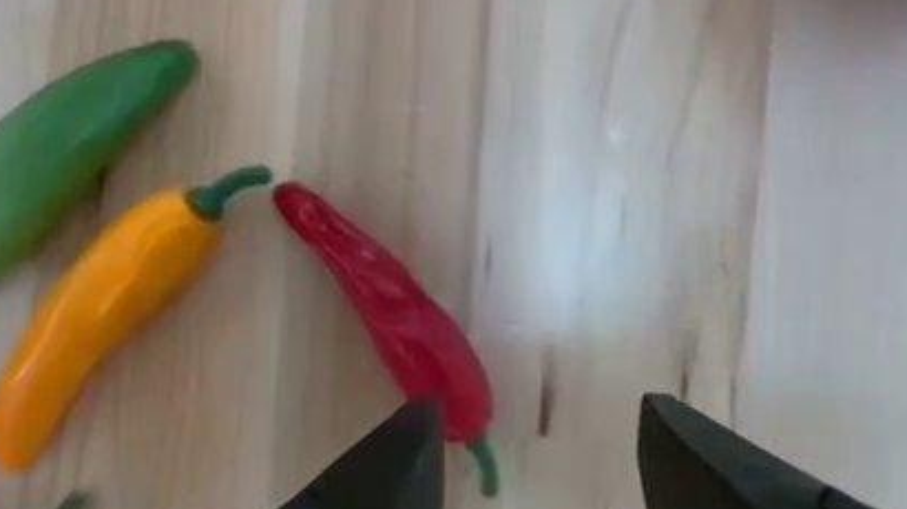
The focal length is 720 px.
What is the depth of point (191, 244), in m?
0.119
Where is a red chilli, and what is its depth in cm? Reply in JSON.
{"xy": [388, 315], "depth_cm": 12.2}
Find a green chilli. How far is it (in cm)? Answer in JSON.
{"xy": [49, 149], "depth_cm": 11.5}
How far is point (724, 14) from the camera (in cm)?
13.6
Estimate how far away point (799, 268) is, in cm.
13.8
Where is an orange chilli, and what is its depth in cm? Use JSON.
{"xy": [107, 313], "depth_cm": 11.6}
